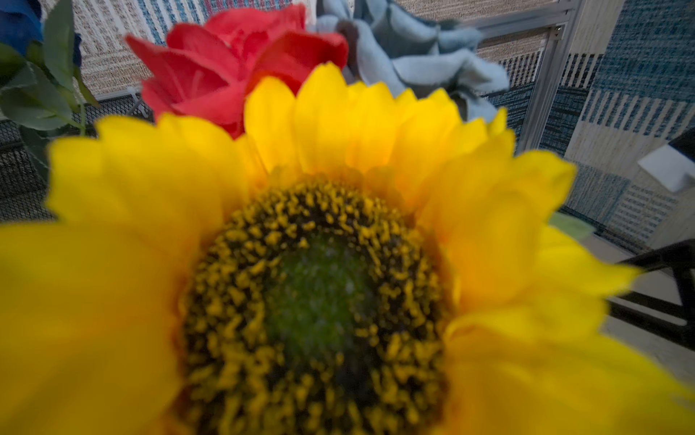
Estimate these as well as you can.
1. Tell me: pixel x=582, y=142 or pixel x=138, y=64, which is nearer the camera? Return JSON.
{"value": "pixel x=138, y=64"}
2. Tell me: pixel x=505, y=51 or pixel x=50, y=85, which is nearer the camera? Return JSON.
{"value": "pixel x=50, y=85"}
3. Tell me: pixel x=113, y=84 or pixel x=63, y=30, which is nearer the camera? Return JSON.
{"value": "pixel x=63, y=30"}
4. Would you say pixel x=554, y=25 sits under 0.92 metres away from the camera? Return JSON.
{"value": true}
